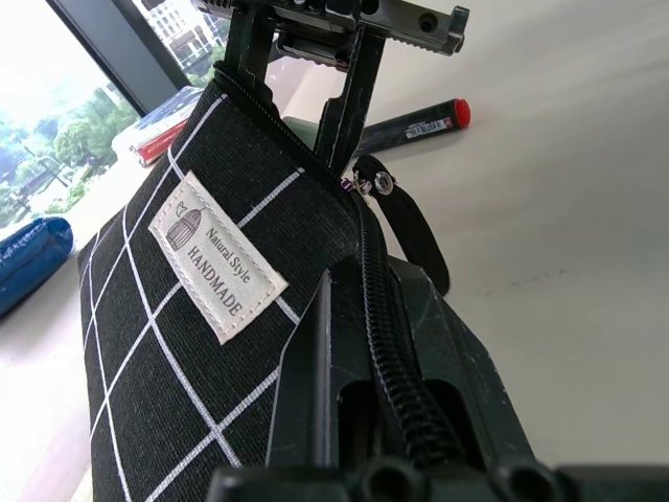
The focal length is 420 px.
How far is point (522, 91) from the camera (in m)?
0.25
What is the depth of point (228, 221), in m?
0.13
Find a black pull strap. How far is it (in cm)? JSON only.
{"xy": [408, 222], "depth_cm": 14.1}
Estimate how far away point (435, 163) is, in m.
0.24
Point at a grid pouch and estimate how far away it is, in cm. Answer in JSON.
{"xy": [201, 276], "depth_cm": 13.5}
